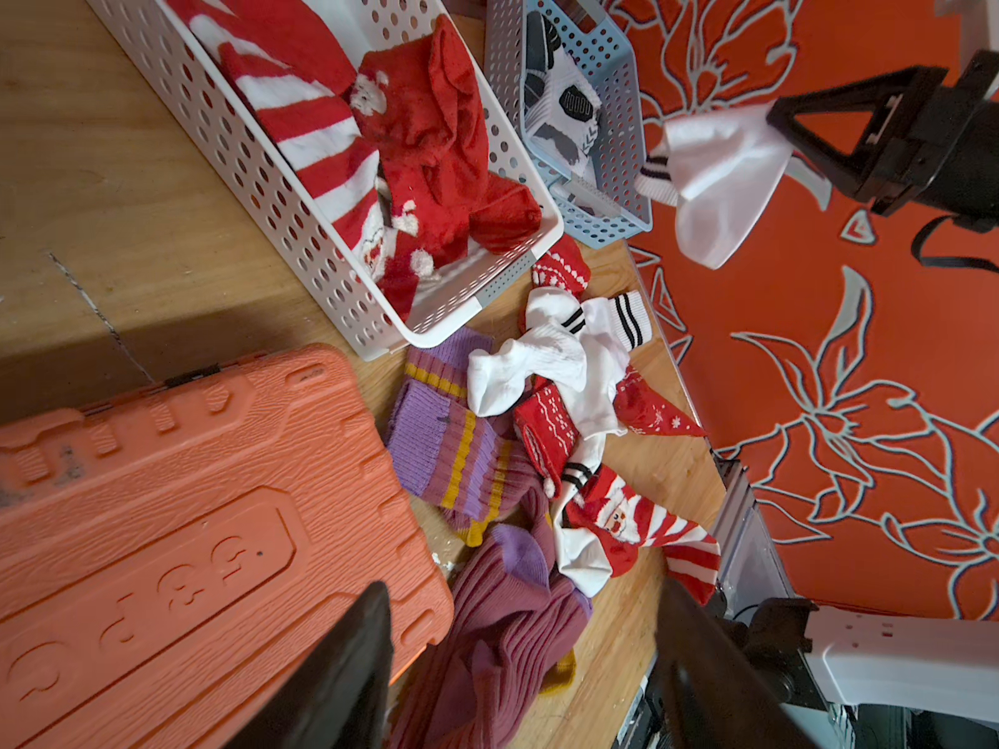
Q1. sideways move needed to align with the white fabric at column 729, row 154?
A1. right by 5.4 inches

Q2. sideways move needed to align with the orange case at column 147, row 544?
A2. left by 6.3 inches

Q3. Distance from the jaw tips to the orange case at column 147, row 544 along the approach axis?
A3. 2.6 inches

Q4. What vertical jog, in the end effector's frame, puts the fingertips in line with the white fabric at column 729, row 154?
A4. up by 3.0 inches

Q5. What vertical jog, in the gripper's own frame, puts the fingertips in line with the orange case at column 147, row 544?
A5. down by 2.3 inches

